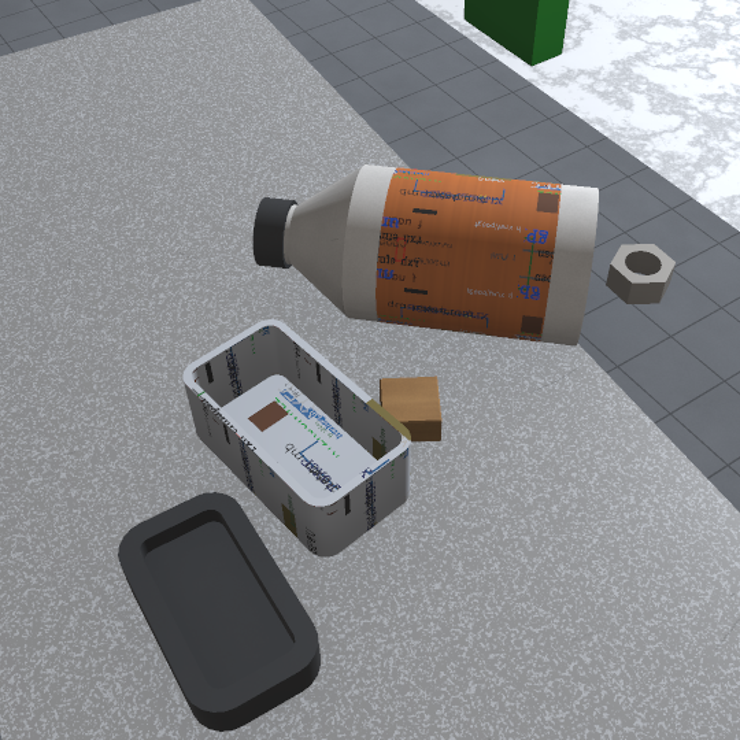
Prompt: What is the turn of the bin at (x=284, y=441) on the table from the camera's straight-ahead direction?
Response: 40°

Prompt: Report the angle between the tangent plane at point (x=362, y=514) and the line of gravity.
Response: 0°

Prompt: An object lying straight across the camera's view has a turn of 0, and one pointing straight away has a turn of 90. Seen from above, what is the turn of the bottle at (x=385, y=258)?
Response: 11°

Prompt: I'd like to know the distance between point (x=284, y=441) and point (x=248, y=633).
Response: 8.5cm

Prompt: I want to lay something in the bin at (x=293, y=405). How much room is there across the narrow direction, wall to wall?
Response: 4.1cm

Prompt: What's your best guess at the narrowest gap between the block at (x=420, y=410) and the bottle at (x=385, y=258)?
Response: 2.4cm

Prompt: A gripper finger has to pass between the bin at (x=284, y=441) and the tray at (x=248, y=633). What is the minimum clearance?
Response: 1.2cm

